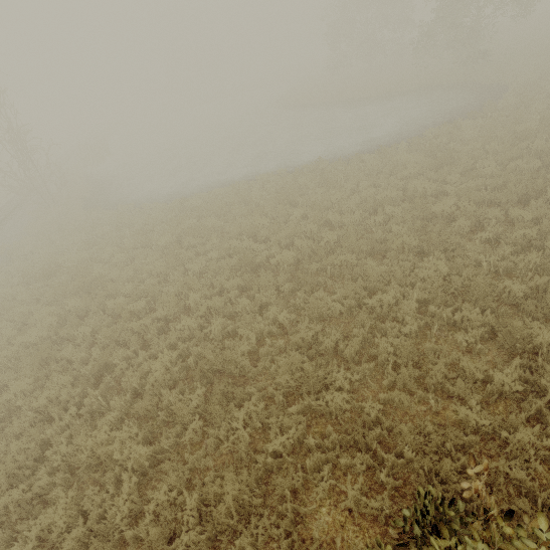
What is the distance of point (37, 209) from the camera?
22.4m

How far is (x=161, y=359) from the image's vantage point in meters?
6.90

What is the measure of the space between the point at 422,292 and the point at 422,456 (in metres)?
3.58

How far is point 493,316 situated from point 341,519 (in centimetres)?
457

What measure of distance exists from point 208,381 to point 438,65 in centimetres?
3320

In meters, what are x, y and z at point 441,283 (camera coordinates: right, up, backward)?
(3.48, -0.18, -6.74)

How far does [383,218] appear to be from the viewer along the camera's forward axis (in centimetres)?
1022

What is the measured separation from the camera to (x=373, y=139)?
18.2 metres

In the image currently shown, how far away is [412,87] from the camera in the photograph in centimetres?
2593

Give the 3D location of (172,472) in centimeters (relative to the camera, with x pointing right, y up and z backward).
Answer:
(-168, -323, -512)

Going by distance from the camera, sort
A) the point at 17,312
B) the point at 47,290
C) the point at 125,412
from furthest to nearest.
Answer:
the point at 47,290
the point at 17,312
the point at 125,412

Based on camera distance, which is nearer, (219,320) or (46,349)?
(219,320)

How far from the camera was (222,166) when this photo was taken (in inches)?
863

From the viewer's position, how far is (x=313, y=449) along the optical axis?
5.08m

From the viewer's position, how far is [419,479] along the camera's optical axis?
4312mm

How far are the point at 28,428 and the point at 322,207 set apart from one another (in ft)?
33.2

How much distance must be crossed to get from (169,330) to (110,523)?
180 inches

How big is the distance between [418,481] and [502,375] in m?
2.19

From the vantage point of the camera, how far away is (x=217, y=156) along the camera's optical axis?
973 inches

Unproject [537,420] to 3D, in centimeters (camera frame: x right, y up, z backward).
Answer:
(394, -219, -477)

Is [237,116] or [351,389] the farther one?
[237,116]

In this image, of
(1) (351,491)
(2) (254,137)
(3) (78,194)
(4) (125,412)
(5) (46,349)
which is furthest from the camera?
(2) (254,137)

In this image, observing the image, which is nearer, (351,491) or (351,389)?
(351,491)
